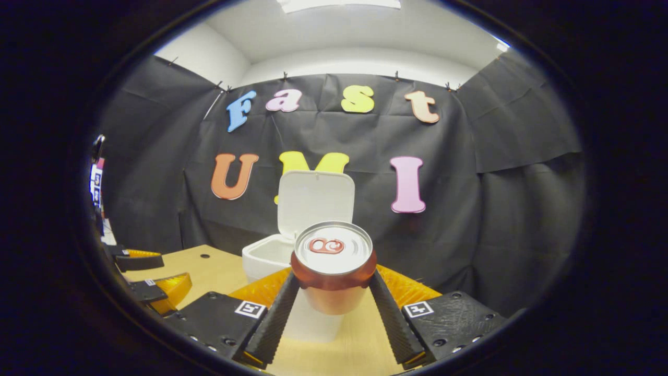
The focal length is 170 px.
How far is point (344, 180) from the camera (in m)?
0.398
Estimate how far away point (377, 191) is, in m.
0.744
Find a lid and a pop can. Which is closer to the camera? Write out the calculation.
Lid: pixel (316, 192), depth ~ 40.3 cm
Pop can: pixel (332, 259), depth ~ 10.3 cm
Comparison: 10.3 < 40.3
Answer: pop can
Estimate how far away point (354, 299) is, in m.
0.115
